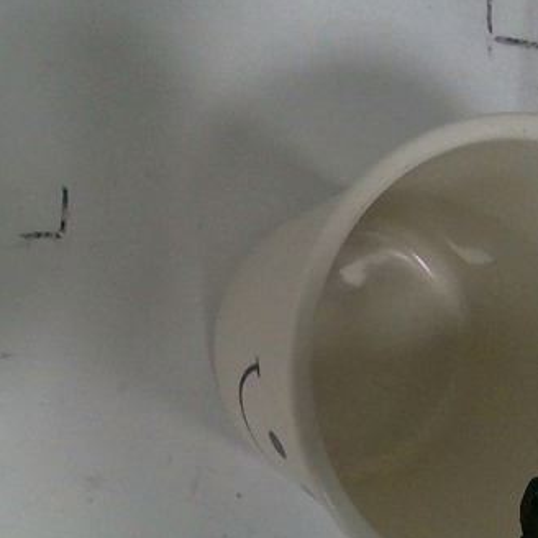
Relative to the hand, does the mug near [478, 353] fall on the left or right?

Right, as far as I can tell.

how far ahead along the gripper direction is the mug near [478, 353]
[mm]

94 millimetres along the approach axis.

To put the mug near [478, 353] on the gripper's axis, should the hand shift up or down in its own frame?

Go down.

